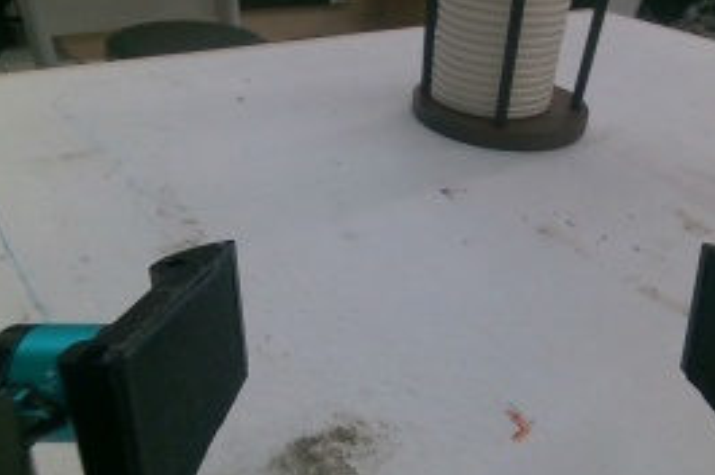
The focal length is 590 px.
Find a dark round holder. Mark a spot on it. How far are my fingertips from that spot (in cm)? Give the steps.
Where the fingertips would meet: pixel (463, 308), depth ≈ 11.4 cm
Dark round holder: pixel (546, 130), depth ≈ 32.5 cm
Forward = object depth − fingertip depth = 32.5 − 11.4 = 21.1 cm
Right of the fingertips ≈ 6.4 cm
Down from the fingertips ≈ -8.5 cm
Distance = √(forward² + right² + down²) = √(21.1² + 6.4² + (-8.5)²) = 23.6 cm
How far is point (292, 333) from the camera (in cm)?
18.8
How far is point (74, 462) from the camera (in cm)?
13.5
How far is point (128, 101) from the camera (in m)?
0.33
